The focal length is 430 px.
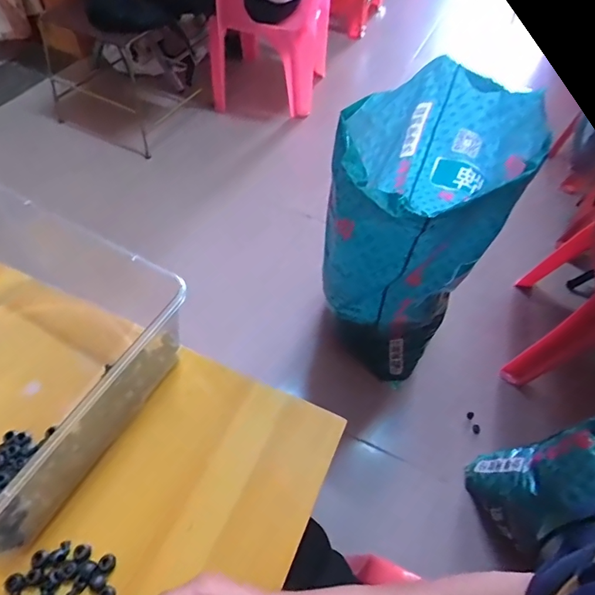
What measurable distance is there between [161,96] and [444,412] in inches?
63.67

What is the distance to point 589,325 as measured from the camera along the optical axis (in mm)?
831

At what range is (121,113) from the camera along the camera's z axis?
1428mm

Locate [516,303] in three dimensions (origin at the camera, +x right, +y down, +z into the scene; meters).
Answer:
(0.648, 0.018, 1.282)

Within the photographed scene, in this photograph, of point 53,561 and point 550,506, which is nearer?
point 53,561

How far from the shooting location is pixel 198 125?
141.8 cm

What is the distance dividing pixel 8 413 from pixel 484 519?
87.2 centimetres

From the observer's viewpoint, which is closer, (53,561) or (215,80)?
(53,561)

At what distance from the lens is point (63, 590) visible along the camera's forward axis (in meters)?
0.40

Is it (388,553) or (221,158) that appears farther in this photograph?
(221,158)

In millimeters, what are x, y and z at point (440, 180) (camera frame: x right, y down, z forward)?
(303, -247, 915)

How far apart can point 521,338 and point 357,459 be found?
2.246ft

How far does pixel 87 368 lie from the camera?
20.80 inches

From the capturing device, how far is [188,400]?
530 mm

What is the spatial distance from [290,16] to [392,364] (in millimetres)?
1181

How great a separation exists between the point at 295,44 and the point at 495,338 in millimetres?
1162

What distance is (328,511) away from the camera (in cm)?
100.1

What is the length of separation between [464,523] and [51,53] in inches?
85.29

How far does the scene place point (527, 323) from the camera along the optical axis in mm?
1309

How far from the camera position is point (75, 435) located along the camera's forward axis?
1.533ft

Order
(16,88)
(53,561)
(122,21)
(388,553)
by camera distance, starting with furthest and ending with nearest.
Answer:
(16,88) > (122,21) > (388,553) > (53,561)

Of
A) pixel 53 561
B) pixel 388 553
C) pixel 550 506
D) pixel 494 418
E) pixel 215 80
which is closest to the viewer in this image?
pixel 53 561

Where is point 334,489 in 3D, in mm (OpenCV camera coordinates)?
(85, 445, 1004)
